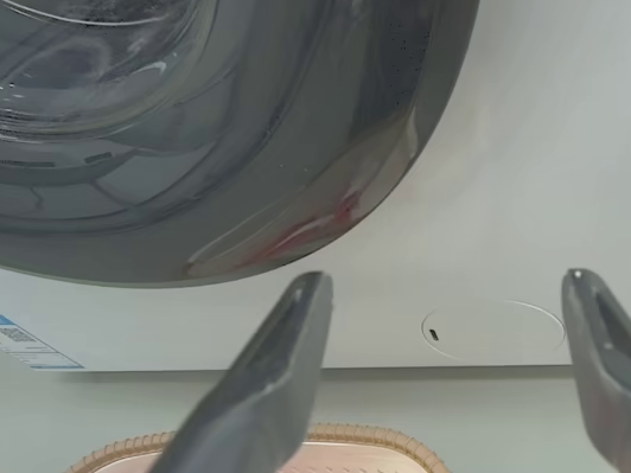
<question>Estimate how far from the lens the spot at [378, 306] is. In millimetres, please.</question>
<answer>Maybe 456 millimetres.</answer>
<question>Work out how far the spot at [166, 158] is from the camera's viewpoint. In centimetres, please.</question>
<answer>Around 34.0 centimetres.</answer>
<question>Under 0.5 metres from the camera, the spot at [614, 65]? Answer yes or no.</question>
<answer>Yes.</answer>
